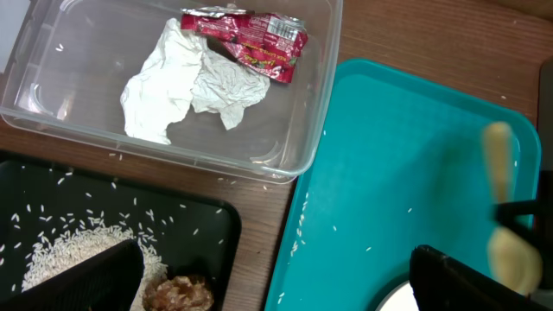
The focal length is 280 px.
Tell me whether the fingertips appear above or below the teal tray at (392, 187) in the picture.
below
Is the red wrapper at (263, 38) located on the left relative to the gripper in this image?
yes
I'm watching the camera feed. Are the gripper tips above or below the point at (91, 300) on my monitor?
above
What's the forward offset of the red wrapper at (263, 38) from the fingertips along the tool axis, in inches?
10.7 inches
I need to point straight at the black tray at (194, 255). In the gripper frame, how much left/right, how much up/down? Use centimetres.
8.8 centimetres left, 15.7 centimetres down
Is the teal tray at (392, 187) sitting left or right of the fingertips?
right
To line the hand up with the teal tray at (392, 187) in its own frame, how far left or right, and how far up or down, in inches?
5.6 inches right, 4.5 inches down
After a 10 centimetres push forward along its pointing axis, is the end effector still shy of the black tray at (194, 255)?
yes
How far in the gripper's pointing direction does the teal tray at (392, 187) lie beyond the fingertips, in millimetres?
223 millimetres
